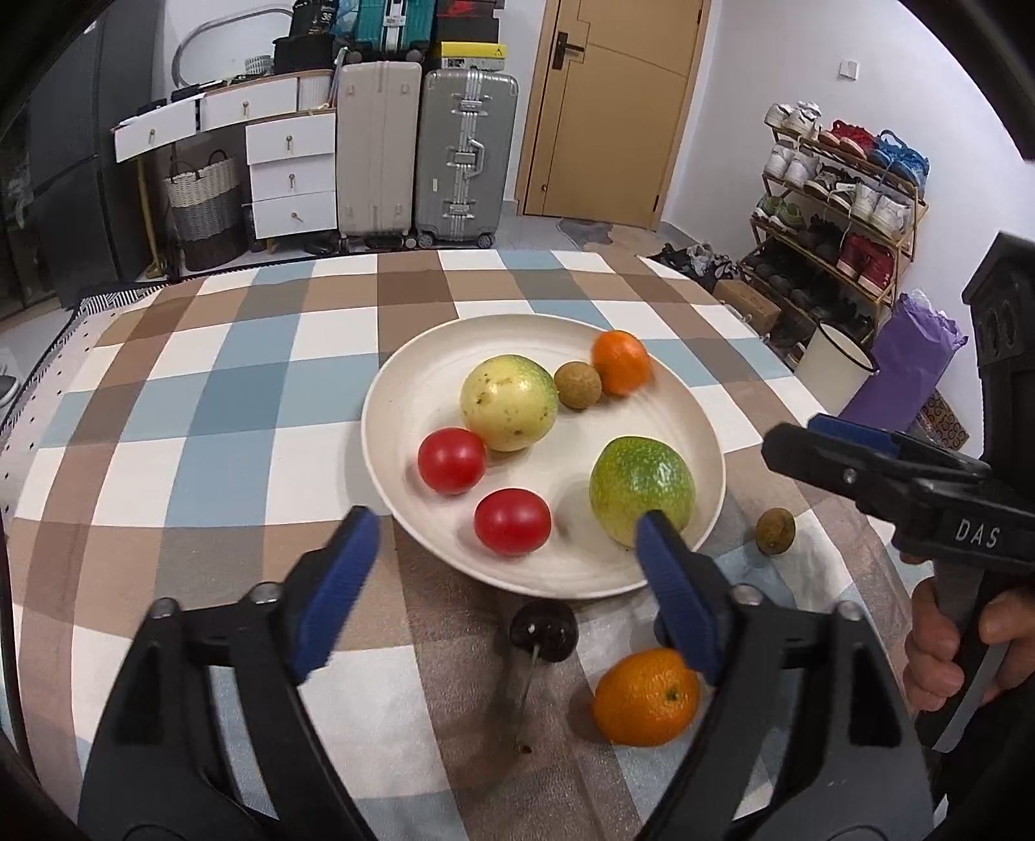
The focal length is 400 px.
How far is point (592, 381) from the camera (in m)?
0.23
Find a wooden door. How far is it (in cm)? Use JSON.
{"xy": [615, 110], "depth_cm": 162.7}
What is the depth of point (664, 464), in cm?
15.8
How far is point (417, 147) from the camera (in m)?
1.22
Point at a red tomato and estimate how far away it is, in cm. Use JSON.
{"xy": [513, 521], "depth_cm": 15.6}
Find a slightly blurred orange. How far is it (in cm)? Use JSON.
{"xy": [621, 363], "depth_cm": 23.3}
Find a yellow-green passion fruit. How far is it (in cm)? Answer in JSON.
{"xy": [508, 411], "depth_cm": 18.1}
